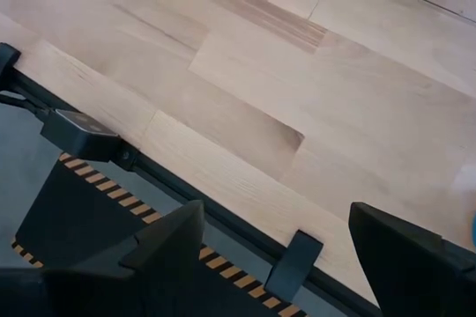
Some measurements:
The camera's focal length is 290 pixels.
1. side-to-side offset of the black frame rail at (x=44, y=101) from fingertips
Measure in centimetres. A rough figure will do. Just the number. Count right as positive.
-23
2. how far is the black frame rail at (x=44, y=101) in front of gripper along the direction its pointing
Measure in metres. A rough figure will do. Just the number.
0.21
